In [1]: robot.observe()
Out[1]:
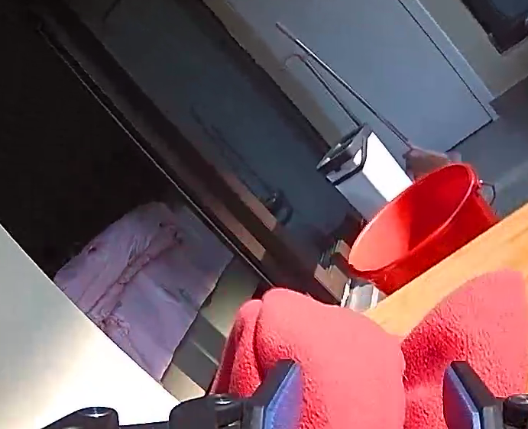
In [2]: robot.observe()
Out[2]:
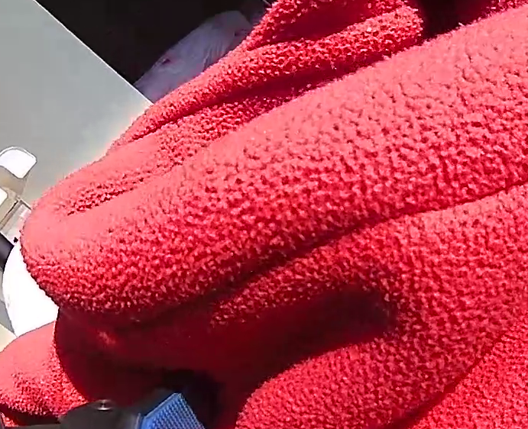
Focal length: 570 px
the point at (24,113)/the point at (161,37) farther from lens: the point at (161,37)
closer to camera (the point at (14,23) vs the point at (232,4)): the point at (14,23)
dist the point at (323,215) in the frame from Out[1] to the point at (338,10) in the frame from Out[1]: 0.87 m
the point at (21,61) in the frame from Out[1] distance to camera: 1.79 m
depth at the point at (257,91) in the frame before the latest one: 2.42 m
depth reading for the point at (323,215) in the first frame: 2.43 m
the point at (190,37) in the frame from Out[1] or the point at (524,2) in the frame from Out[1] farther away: the point at (190,37) in the frame from Out[1]
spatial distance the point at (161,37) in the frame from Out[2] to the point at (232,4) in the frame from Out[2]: 0.39 m
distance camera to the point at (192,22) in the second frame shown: 2.01 m
